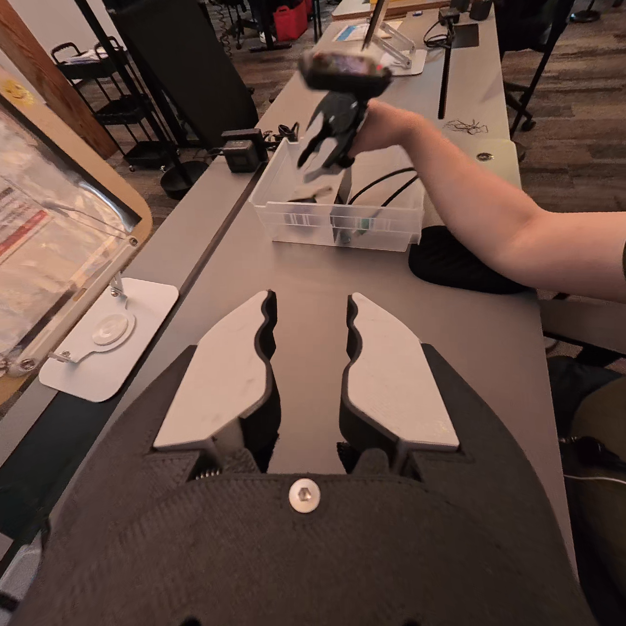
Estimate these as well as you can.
Not the pixel distance, the real one: how far is the point at (360, 28) from the bin at (338, 220)?
a. 1.482 m
b. 0.897 m
=> a. 1.482 m
The bin at (338, 220) is how far from the camera?
a. 0.449 m
b. 0.921 m
c. 0.219 m
d. 0.107 m
=> a. 0.449 m
Let me know the depth of the grey table at (305, 271).
a. 0.148 m
b. 0.269 m
c. 0.491 m
=> c. 0.491 m
